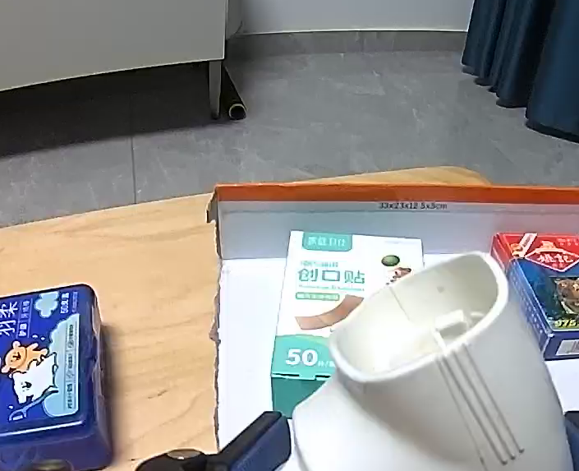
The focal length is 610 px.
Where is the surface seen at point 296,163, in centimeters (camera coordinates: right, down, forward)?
(1.1, -14.3, 123.0)

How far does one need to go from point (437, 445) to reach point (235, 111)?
4.334 ft

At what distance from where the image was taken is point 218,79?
4.325 ft

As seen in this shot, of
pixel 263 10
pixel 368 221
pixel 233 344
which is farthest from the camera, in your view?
pixel 263 10

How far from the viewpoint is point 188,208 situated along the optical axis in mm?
400

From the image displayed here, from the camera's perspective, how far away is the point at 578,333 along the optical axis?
28.4 centimetres

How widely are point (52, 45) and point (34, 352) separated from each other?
96.8 cm

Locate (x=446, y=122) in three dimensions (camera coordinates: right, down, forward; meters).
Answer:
(0.365, -0.273, 1.411)

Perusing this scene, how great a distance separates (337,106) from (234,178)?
1.301 ft

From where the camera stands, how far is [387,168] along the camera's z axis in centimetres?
122.9

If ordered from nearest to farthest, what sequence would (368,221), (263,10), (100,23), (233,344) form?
1. (233,344)
2. (368,221)
3. (100,23)
4. (263,10)

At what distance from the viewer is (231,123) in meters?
1.361

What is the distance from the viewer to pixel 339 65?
5.430ft

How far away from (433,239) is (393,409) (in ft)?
0.820

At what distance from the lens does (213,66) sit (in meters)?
1.298

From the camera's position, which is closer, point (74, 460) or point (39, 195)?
point (74, 460)

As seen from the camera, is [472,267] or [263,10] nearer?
[472,267]

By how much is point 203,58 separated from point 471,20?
0.852 meters

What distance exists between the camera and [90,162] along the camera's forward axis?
1224 millimetres

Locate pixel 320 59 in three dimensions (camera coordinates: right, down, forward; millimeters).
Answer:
(74, -494, 1682)

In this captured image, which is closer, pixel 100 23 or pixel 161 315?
pixel 161 315

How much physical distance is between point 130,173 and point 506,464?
1157 mm

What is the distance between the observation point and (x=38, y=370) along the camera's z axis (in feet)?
0.813
